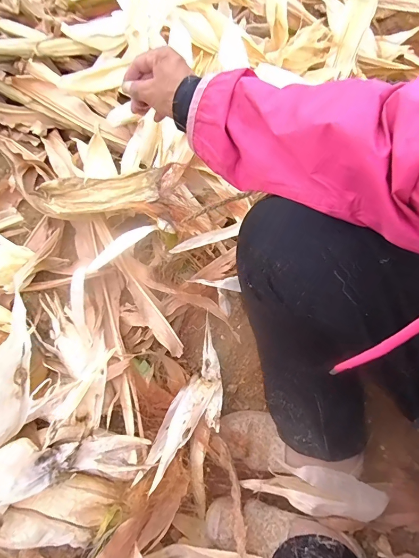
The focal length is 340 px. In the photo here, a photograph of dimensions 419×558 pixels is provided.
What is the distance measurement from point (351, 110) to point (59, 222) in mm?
573

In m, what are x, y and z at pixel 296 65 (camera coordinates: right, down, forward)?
(0.180, -0.444, 0.705)

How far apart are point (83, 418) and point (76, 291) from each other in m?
0.201

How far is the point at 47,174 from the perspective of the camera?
68.9cm

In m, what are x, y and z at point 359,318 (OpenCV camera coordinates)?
(0.133, 0.035, 0.302)

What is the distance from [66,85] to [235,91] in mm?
531

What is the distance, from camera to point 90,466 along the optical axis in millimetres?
511

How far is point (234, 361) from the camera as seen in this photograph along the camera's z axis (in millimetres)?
591

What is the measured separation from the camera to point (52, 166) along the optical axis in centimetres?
70.1

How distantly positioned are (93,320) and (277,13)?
74.9cm

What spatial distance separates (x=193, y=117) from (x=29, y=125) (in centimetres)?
63.2

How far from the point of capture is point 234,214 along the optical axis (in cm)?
60.1

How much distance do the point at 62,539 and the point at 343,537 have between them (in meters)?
0.403

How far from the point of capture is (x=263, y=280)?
1.087 ft

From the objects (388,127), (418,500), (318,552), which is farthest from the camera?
(418,500)

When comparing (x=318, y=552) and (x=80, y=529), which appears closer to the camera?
(x=318, y=552)

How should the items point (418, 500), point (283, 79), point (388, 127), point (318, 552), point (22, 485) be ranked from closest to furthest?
point (388, 127) < point (318, 552) < point (22, 485) < point (418, 500) < point (283, 79)

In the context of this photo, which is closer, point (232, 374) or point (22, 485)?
point (22, 485)

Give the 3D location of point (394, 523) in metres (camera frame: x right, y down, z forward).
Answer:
(0.280, 0.370, 0.514)

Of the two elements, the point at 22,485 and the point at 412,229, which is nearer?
the point at 412,229

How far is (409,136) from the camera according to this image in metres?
0.227

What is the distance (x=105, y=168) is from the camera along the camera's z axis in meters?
0.679

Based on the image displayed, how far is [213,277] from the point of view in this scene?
579 mm
